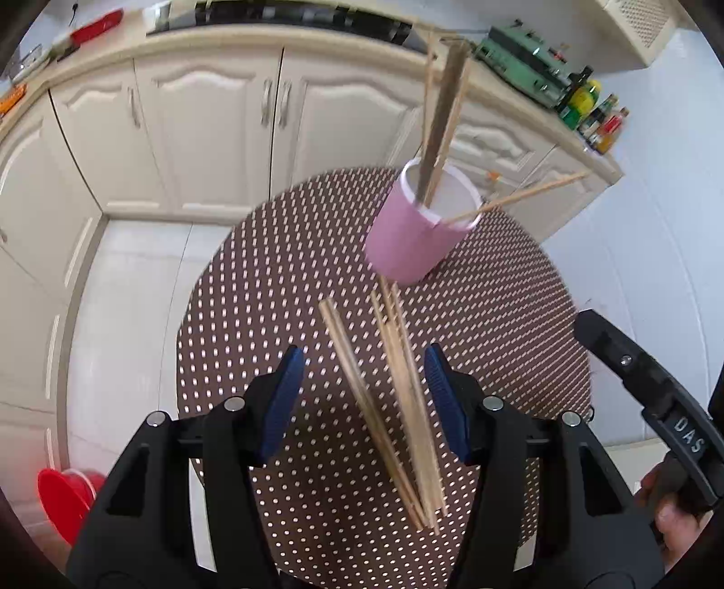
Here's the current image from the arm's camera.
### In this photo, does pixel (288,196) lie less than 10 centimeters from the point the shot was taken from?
nope

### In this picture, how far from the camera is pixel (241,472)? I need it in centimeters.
4.8

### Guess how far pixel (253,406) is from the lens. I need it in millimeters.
75

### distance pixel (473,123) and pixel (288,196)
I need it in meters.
0.584

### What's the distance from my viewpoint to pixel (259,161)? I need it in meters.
0.726

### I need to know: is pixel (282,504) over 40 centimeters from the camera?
nope

